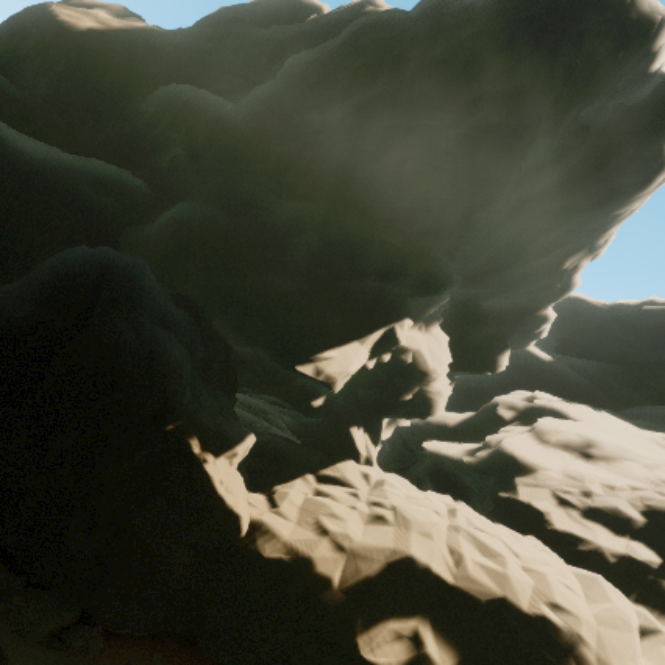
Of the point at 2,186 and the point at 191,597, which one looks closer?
the point at 191,597

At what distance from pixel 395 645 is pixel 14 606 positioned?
34.2 feet

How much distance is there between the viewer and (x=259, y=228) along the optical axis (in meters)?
19.7

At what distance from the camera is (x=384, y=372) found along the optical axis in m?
21.1

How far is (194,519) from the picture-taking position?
1423 centimetres

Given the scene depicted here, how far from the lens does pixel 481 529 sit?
56.1ft

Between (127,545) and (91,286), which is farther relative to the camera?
(127,545)

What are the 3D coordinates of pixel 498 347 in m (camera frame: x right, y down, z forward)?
(10.85, 1.00, 35.07)

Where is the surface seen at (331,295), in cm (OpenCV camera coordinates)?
(-15, -138, 1889)

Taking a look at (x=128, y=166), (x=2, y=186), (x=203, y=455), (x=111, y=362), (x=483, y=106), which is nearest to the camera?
(x=111, y=362)

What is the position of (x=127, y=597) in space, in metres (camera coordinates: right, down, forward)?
(-6.10, 7.81, 13.97)

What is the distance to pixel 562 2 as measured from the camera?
2365 centimetres

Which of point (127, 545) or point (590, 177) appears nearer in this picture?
point (127, 545)

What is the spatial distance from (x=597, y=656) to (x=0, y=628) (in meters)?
15.9

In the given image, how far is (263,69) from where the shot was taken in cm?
3221

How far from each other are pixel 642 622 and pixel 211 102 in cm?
2664

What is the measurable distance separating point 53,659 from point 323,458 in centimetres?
1064

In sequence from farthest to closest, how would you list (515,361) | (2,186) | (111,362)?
(515,361)
(2,186)
(111,362)

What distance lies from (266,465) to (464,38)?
19471 millimetres

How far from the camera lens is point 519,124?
22.4m

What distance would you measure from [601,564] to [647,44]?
23752 millimetres

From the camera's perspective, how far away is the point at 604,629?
1498 cm

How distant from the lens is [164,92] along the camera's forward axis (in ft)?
82.6
